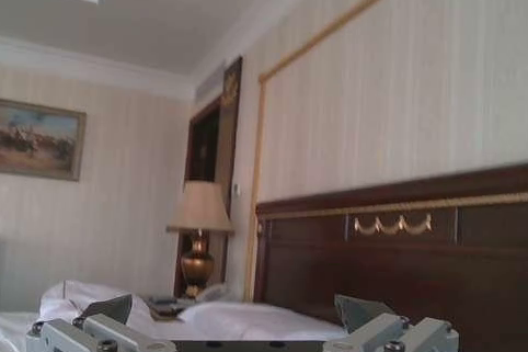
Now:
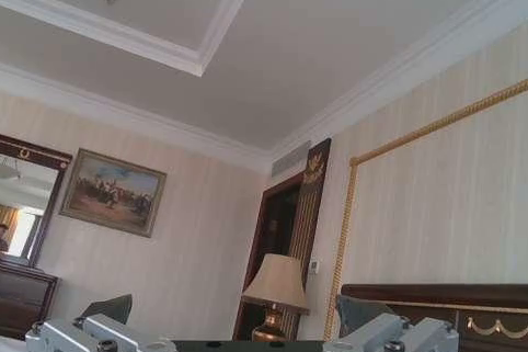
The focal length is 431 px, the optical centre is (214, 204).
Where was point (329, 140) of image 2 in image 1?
[240, 58]
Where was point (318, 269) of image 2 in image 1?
[239, 191]
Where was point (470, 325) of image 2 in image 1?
[356, 226]
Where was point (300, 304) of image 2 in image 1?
[225, 227]
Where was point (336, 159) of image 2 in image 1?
[248, 77]
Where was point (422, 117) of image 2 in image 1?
[316, 23]
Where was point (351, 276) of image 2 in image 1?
[265, 194]
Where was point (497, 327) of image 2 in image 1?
[377, 225]
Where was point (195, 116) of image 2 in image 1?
[105, 48]
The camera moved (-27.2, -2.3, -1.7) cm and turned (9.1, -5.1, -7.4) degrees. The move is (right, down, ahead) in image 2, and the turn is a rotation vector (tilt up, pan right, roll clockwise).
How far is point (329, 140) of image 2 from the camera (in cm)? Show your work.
In image 1: (240, 58)
Lens distortion: small
With the camera's turn undone = (240, 58) rotated by (-9.1, 5.1, 7.4) degrees = (291, 137)
Shift in x = 291 − 329 = -38 px
Pixels from centre = 291 − 214 = 77 px
Depth = (focal length × move right − pixels from centre × move ahead) / shift = (431 × (-27.2) − 77 × (-1.7)) / (-38) = (-11723.2 − (-130.9)) / (-38) = -11592.3 / (-38) = 305.1 cm
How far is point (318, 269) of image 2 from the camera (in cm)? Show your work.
In image 1: (239, 191)
Lens distortion: small
With the camera's turn undone = (239, 191) rotated by (-9.1, 5.1, 7.4) degrees = (275, 266)
Shift in x = 275 − 318 = -43 px
Pixels from centre = 275 − 214 = 61 px
Depth = (focal length × move right − pixels from centre × move ahead) / shift = (431 × (-27.2) − 61 × (-1.7)) / (-43) = (-11723.2 − (-103.7)) / (-43) = -11619.5 / (-43) = 270.2 cm
